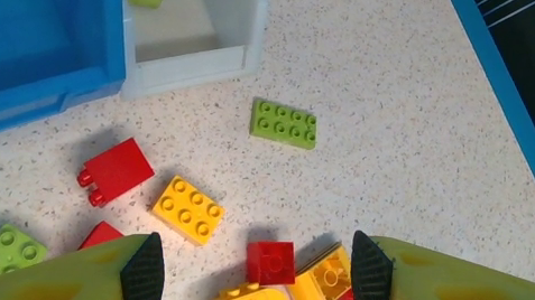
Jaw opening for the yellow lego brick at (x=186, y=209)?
3.1 cm
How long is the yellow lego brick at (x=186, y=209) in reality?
4.7 cm
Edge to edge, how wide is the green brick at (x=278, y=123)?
3.5 cm
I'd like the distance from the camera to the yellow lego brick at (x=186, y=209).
32.3 cm
